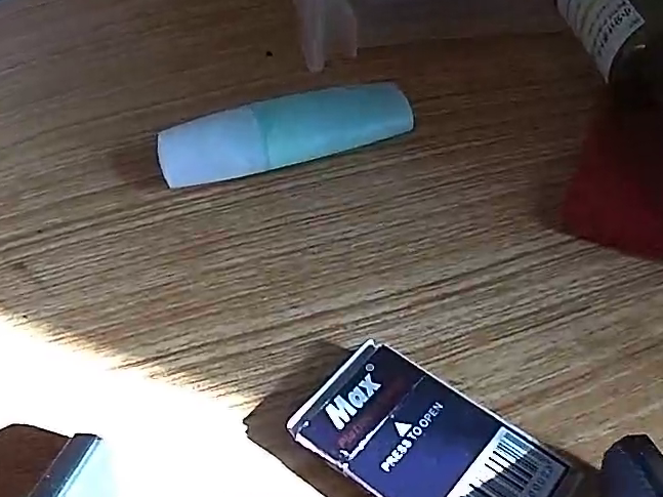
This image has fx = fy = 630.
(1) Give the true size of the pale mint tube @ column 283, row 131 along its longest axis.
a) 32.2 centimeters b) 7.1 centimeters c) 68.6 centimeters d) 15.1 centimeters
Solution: b
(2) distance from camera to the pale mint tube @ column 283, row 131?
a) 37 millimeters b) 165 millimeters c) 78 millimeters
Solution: b
